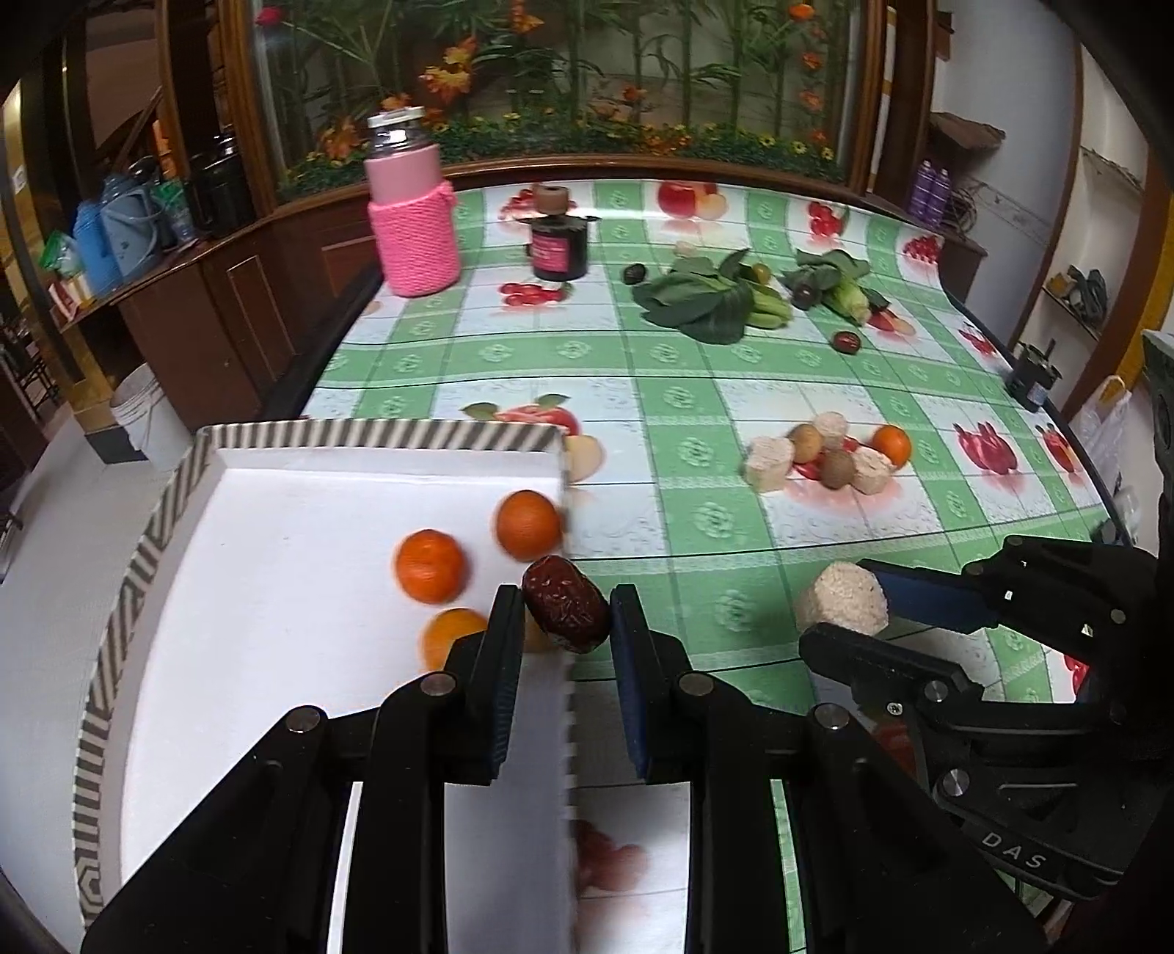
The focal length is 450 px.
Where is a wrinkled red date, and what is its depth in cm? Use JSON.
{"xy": [565, 604], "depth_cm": 11.4}
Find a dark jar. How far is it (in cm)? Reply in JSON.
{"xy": [560, 250], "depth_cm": 38.3}
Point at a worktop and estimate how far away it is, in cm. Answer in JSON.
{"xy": [661, 382], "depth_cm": 30.1}
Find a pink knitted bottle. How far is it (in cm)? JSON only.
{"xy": [412, 219], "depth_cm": 33.3}
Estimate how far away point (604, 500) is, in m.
0.238
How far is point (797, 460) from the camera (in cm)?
24.5
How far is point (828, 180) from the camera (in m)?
1.019
